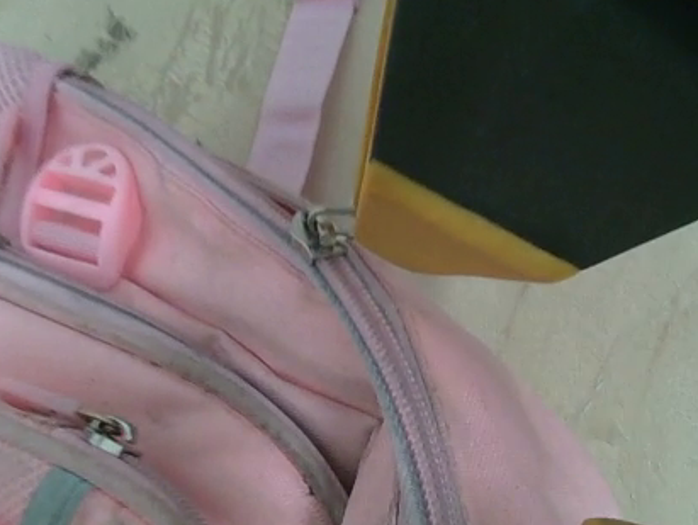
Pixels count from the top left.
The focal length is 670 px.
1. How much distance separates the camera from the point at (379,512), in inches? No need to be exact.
4 inches
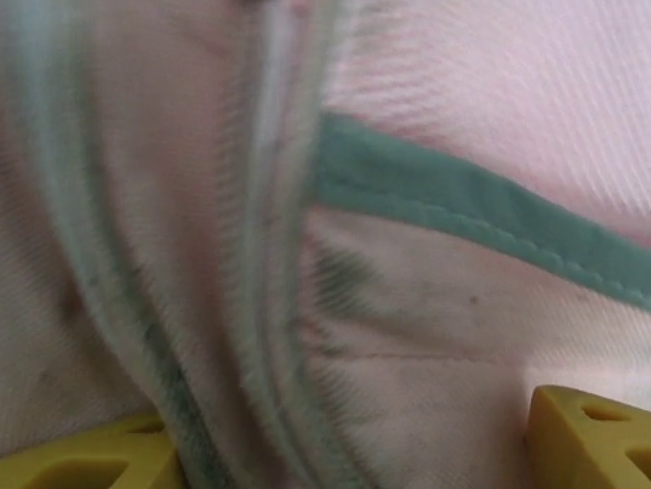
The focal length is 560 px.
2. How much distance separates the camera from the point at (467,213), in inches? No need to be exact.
3 inches
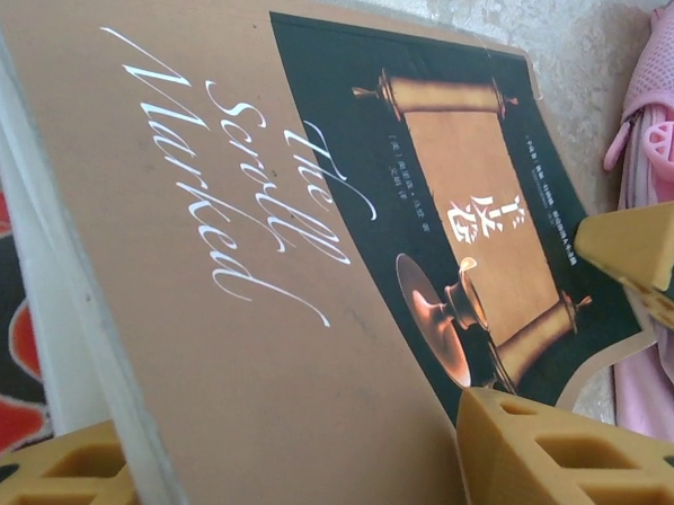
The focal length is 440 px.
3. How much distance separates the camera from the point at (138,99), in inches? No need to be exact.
4 inches
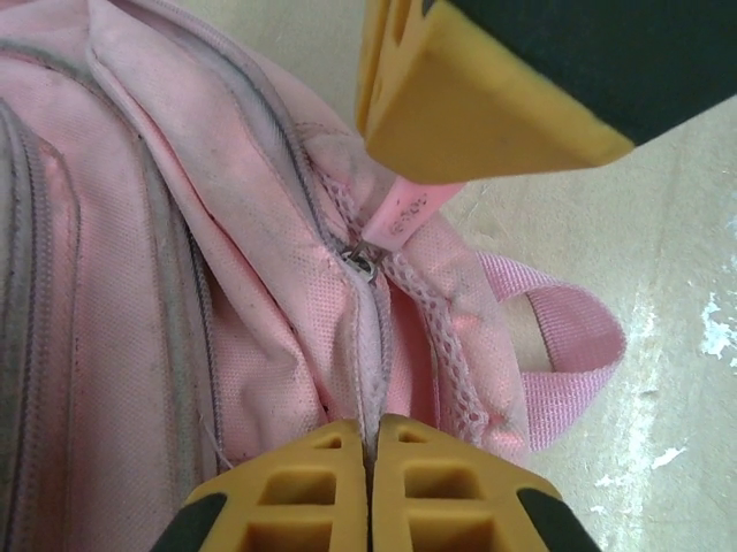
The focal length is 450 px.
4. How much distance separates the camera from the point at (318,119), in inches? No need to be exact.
5 inches
